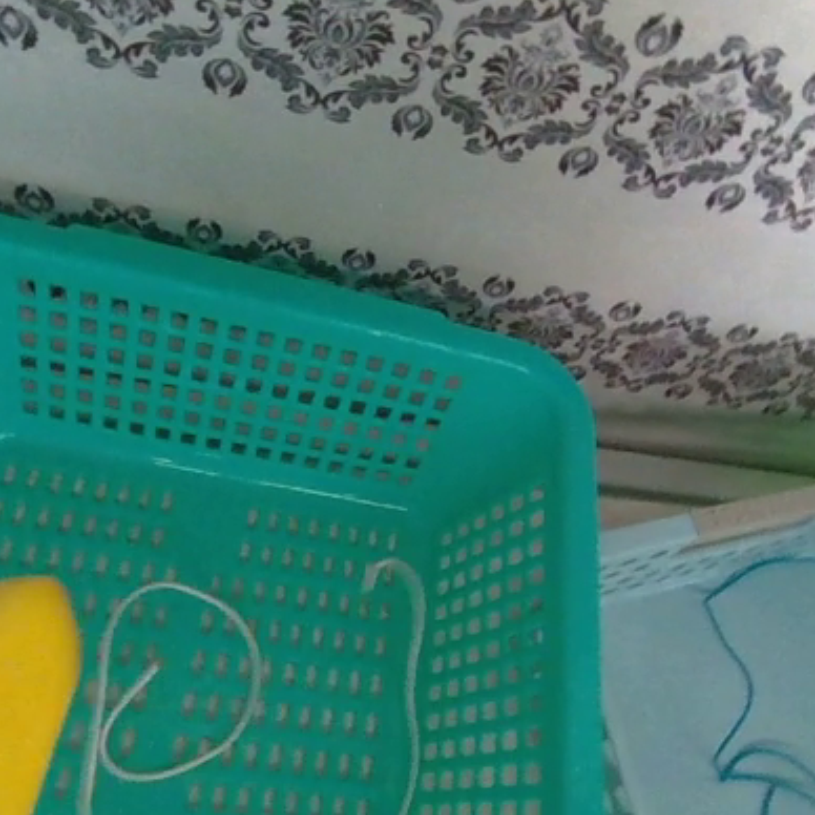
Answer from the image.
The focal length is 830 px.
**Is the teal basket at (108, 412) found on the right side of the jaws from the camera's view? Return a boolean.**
false

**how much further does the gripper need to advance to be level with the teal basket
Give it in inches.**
8.5 in

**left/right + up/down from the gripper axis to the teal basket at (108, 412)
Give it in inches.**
5.9 in to the left; 4.2 in down

